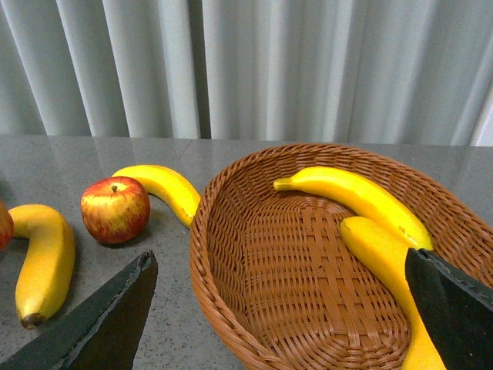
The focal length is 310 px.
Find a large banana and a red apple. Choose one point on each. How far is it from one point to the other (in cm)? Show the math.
Large banana: at (41, 289), depth ≈ 25.3 cm
Red apple: at (115, 204), depth ≈ 32.3 cm
Difference across the image ≈ 7.4 cm
Depth difference = 32.3 − 25.3 = 7.0 cm
Total distance = √(difference across the image² + depth difference²) = √(7.4² + 7.0²) = 10.2 cm
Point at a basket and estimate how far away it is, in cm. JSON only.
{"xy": [285, 293], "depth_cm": 27.3}
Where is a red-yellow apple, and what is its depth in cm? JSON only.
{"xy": [5, 220], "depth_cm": 26.4}
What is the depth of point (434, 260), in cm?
8.7
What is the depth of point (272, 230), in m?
0.349
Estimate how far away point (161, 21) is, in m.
0.551
